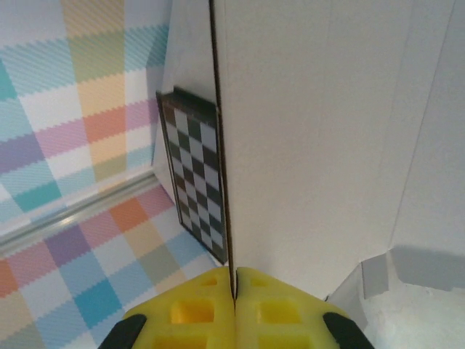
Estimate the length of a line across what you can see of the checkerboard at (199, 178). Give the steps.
Physical size ≈ 36.3 cm
Opposite edges: (184, 91), (213, 255)
Size in pixels = √((213 - 184)² + (255 - 91)²) = 167 px
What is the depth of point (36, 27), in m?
0.377
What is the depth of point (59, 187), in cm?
68.9
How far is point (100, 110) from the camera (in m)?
0.567
